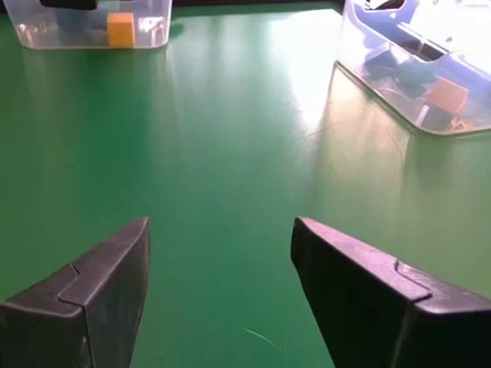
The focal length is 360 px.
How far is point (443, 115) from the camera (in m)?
0.34
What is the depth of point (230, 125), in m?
0.34
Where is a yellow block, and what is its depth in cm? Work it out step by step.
Pixel: (121, 20)
Opposite edges: (121, 12), (121, 46)
Span in pixels = 46 − 12 = 34 px
Physical span ≈ 3.9 cm
Distance from the camera = focal length × physical span ÷ span in pixels = 360 × 3.9 ÷ 34 = 41.3 cm
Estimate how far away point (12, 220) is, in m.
0.24
